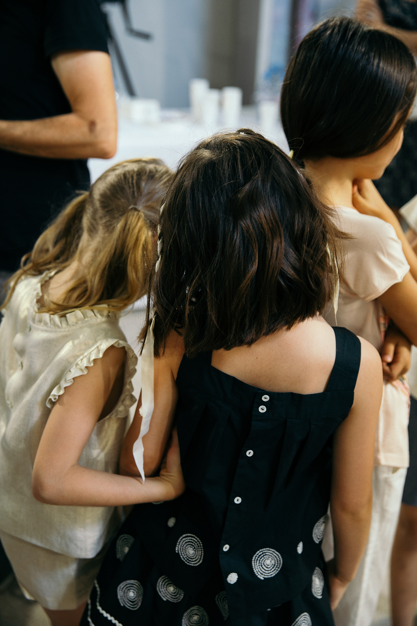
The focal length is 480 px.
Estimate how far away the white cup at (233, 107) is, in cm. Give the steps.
Edges: (231, 86), (231, 127)
Physical size ≈ 22.7 cm
Size in pixels = 127 − 86 = 41 px
Distance from the camera = focal length × physical size ÷ size in pixels = 480 × 22.7 ÷ 41 = 265.8 cm
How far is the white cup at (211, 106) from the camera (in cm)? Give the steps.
Edges: (212, 88), (211, 128)
Physical size ≈ 20.3 cm
Size in pixels = √((212 − 211)² + (128 − 88)²) = 40 px
Distance from the camera = focal length × physical size ÷ size in pixels = 480 × 20.3 ÷ 40 = 243.6 cm
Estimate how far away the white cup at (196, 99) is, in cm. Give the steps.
Edges: (199, 78), (199, 120)
Physical size ≈ 22.9 cm
Size in pixels = 120 − 78 = 42 px
Distance from the camera = focal length × physical size ÷ size in pixels = 480 × 22.9 ÷ 42 = 261.7 cm
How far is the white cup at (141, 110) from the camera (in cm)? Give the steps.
Edges: (117, 109), (160, 112)
Physical size ≈ 22.8 cm
Size in pixels = √((160 − 117)² + (112 − 109)²) = 43 px
Distance from the camera = focal length × physical size ÷ size in pixels = 480 × 22.8 ÷ 43 = 254.5 cm
